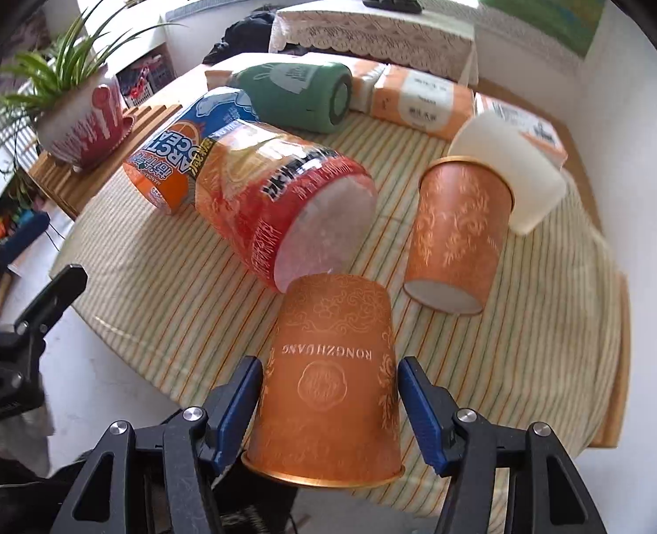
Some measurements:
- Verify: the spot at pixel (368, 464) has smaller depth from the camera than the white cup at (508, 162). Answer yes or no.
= Yes
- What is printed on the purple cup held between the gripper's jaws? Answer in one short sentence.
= The cup is orange-brown, not purple, and it reads "LIANGZHONGYUAN" or something close to it.
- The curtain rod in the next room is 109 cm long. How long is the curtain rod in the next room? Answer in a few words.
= 109 cm
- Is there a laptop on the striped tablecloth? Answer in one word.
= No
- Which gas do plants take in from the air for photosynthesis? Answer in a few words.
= Carbon dioxide
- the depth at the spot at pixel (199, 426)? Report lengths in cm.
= 6.1
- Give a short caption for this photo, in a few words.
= Robot gripper at a cluttered table
